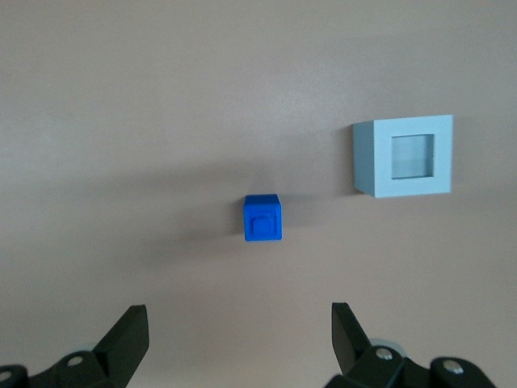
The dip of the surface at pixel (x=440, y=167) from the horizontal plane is 2°.
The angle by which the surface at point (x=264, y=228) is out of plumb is 84°.
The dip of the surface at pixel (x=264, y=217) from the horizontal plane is 14°.
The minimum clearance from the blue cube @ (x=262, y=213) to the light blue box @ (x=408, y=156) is 105 millimetres.
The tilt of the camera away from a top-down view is 9°.
